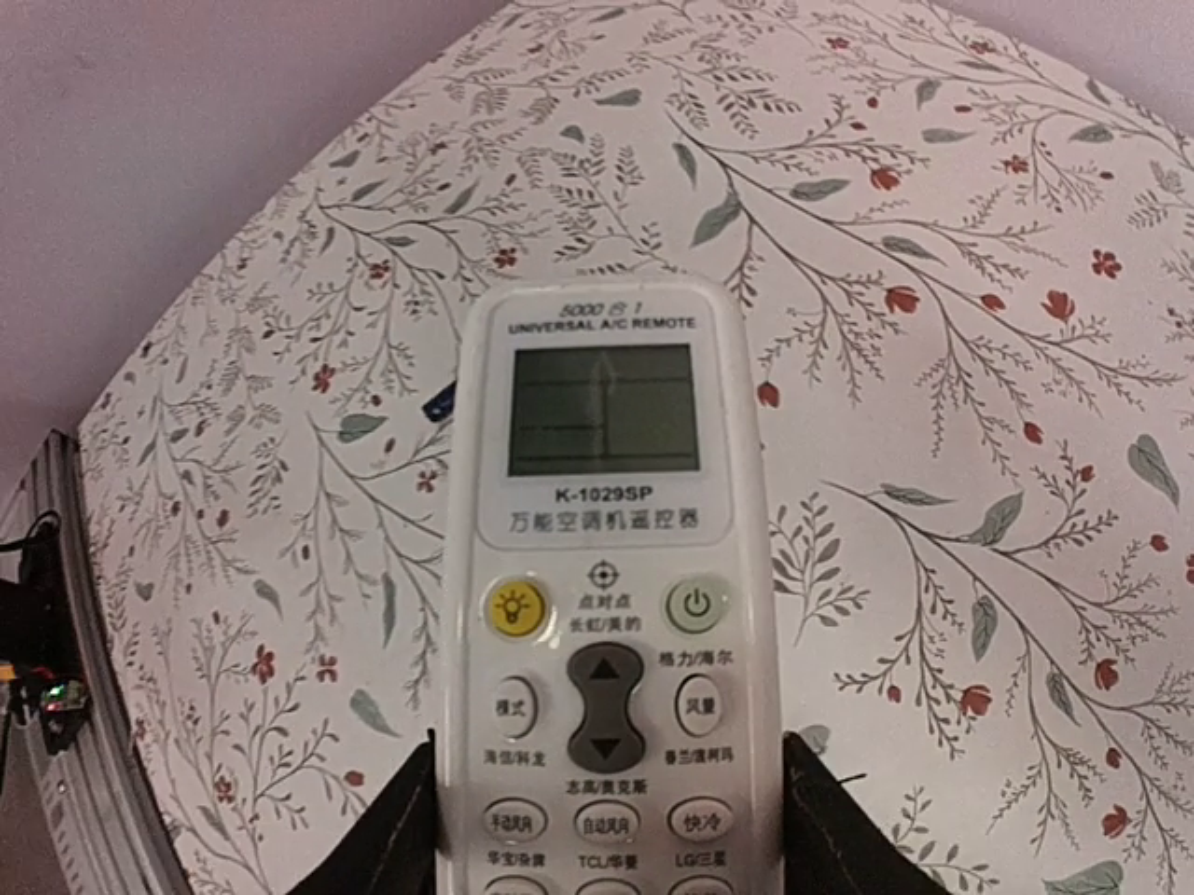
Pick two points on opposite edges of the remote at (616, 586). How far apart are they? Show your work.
Actual size: about 4.7 cm
Endpoints: (446, 586), (771, 586)
Size in the image = 771 - 446 = 325 px
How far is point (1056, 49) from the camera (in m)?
0.271
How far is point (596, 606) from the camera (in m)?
0.087
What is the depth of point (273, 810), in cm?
25.0
